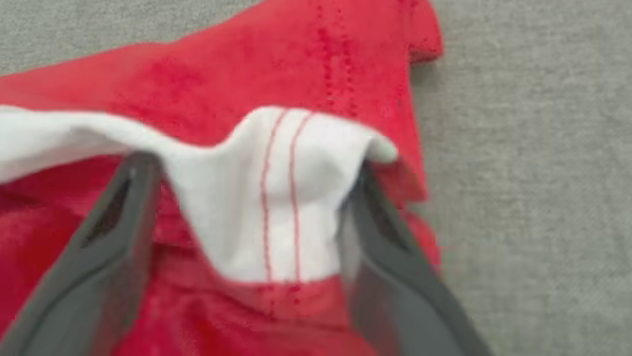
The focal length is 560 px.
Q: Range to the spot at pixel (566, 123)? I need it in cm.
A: 14 cm
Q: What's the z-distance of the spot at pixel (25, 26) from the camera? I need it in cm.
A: 21 cm
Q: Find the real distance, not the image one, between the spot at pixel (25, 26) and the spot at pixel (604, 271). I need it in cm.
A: 21 cm
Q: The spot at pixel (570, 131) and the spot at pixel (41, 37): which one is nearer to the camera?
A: the spot at pixel (570, 131)
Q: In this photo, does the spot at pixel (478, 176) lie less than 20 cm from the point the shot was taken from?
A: yes
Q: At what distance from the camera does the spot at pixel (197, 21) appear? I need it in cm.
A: 18 cm
